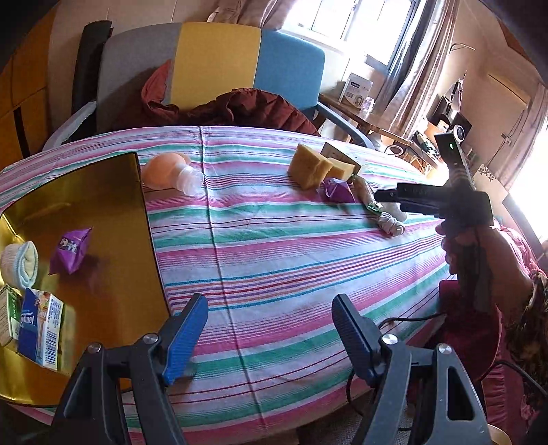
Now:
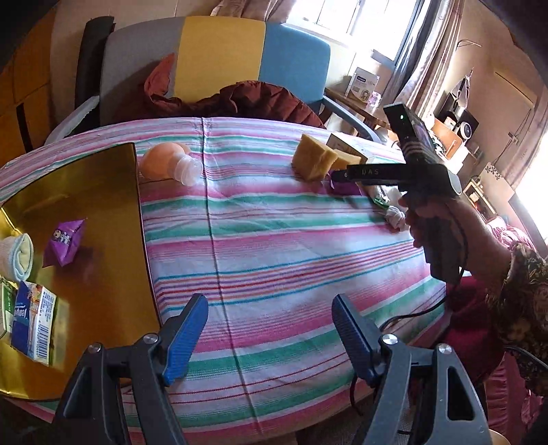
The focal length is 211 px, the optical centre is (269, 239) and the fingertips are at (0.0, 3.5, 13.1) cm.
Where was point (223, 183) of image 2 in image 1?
[222, 192]
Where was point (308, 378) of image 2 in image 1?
[308, 375]
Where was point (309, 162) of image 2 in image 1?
[305, 171]
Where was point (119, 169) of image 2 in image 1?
[121, 178]
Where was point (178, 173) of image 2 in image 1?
[180, 183]
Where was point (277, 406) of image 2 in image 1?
[281, 402]
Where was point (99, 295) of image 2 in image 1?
[106, 302]
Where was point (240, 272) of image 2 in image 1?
[242, 278]
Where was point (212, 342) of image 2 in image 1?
[219, 344]
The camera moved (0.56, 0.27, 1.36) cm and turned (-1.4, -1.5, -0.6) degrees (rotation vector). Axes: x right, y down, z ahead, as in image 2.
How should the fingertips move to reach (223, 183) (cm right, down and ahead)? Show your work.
Match in image 1: (222, 192)
Lens distortion: small
Without the rotation = (222, 192) rotated by (1.4, 1.5, 0.6) degrees = (228, 186)
Disparity in x = 228 - 223 = 5 px, too small to triangulate
Depth by eye: about 27.4 cm
Right of the camera: about -6.3 cm
Down from the camera: about -7.6 cm
From the fingertips = (right, down, depth) - fingertips = (-6.3, -7.6, 27.4) - (0.0, 3.5, 13.1) = (-6.3, -11.1, 14.3) cm
If I closed now, would that point be between the fingertips? no
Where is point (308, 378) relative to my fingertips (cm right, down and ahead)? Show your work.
Match in image 1: (308, 375)
Lens distortion: too large to triangulate
Depth by eye: about 14.6 cm
Right of the camera: about 3.3 cm
Down from the camera: about 11.6 cm
From the fingertips = (right, down, depth) - fingertips = (3.3, 11.6, 14.6) - (0.0, 3.5, 13.1) = (3.3, 8.1, 1.5) cm
If I closed now, would that point be between the fingertips? no
